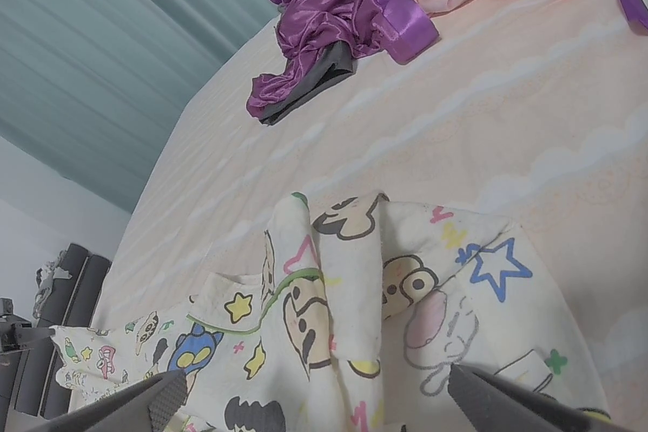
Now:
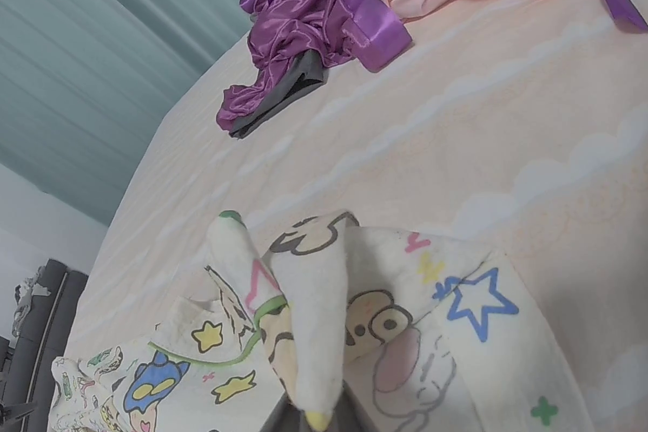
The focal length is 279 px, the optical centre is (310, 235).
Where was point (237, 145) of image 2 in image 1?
[267, 132]
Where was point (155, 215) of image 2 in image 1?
[184, 198]
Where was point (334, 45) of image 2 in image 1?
[362, 37]
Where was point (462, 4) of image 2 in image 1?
[486, 1]
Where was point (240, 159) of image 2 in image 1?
[271, 144]
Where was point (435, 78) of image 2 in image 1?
[461, 71]
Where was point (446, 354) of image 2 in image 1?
[469, 313]
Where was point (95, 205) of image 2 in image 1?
[117, 192]
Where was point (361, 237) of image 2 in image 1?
[390, 210]
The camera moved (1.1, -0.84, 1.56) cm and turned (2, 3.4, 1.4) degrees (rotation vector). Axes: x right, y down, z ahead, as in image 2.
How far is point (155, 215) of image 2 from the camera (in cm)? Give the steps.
In image 1: (184, 198)
Lens distortion: too large to triangulate
Depth by eye ≈ 40.3 cm
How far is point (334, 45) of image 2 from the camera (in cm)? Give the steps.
In image 1: (362, 37)
Lens distortion: too large to triangulate
Depth by eye ≈ 25.6 cm
